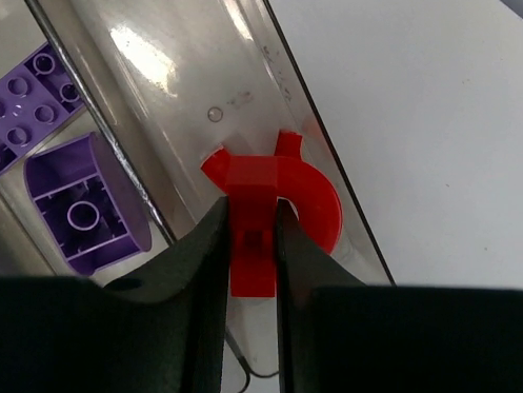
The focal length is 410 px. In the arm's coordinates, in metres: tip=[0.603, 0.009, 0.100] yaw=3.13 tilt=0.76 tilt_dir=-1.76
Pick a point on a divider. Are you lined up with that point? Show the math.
Divider: pixel (73, 75)
Spot straight below the gripper: (254, 205)
Offset right in the picture ≈ -0.066 m
Offset up in the picture ≈ 0.046 m
Picture right, in the arm's axes = (cos(yaw), sin(yaw)) = (cos(3.13), sin(3.13)) = (-1.000, 0.012)
Picture up, in the arm's axes = (-sin(yaw), cos(yaw)) = (-0.012, -1.000)
Move = offset right × picture right + offset up × picture up = -0.066 × (-1.000, 0.012) + 0.046 × (-0.012, -1.000) = (0.065, -0.047) m
New position = tip + move = (0.603, 0.009) + (0.065, -0.047) = (0.668, -0.038) m
Length of the move = √(0.065² + (-0.047)²) = 0.080 m
Lined up (within 0.02 m)? 0.080 ≥ 0.02, so no
